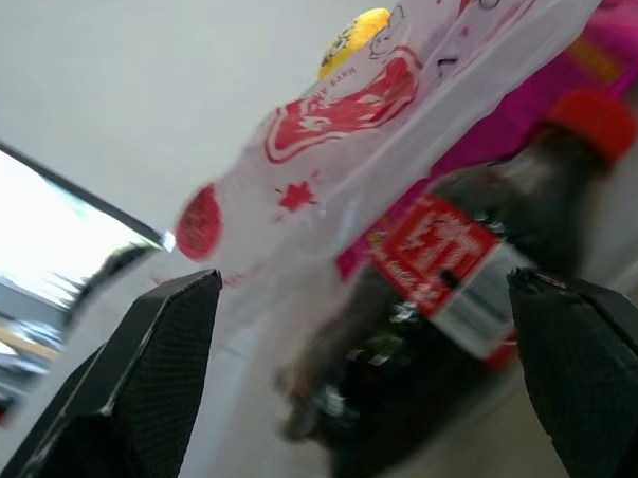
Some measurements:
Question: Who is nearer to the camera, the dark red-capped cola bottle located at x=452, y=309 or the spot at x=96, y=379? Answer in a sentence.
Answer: In this photo, of the dark red-capped cola bottle located at x=452, y=309 and the spot at x=96, y=379, the one closer to the camera is the spot at x=96, y=379.

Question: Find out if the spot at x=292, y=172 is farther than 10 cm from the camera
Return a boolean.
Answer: True

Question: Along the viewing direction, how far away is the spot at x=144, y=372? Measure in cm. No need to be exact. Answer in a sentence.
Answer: The estimated depth of the spot at x=144, y=372 from the camera is 6 cm.

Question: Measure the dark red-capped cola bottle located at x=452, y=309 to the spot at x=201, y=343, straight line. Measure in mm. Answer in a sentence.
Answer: The segment joining the dark red-capped cola bottle located at x=452, y=309 and the spot at x=201, y=343 has a length of 64 mm.

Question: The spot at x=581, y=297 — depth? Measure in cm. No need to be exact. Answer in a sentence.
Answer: Relative to the camera, the spot at x=581, y=297 sits at a depth of 7 cm.

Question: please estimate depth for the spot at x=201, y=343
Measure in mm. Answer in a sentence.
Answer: Relative to the camera, the spot at x=201, y=343 sits at a depth of 92 mm.

